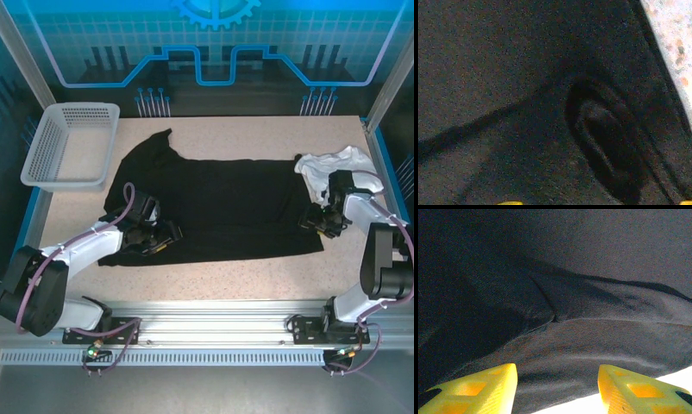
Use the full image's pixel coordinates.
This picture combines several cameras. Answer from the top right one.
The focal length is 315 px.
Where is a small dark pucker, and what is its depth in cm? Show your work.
Location: (607, 146)
Endpoints: (578, 81), (640, 191)
Apparent size = √((640 − 578)² + (191 − 81)²) = 126 px
Actual size ≈ 4.5 cm
Depth = focal length × actual size ÷ apparent size = 315 × 4.5 ÷ 126 = 11.2 cm
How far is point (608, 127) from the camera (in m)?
0.107
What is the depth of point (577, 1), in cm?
9.7
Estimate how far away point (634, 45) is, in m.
0.096
